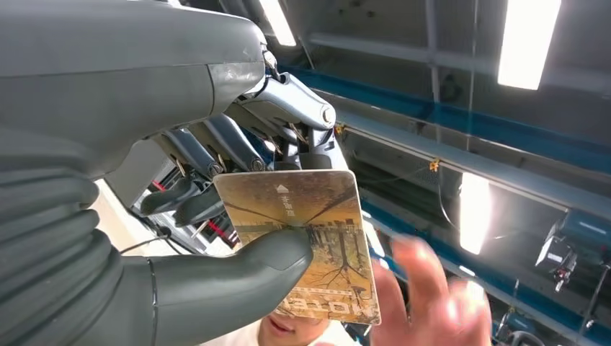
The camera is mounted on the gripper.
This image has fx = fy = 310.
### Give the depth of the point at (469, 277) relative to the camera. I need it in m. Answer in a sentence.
The picture puts the point at (469, 277) at a depth of 3.75m.

